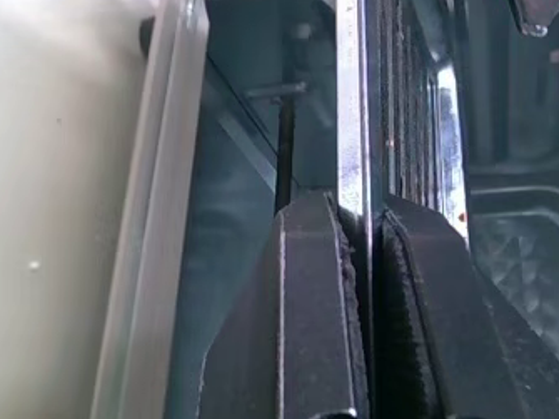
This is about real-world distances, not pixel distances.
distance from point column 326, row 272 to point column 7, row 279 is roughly 15 centimeters
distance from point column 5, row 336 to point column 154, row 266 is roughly 5 centimeters
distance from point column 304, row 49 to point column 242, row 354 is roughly 18 centimeters
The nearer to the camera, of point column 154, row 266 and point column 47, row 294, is point column 154, row 266.
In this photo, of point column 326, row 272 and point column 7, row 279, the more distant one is point column 7, row 279.
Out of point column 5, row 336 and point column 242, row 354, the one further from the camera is point column 5, row 336.
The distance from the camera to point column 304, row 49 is 23 centimeters.
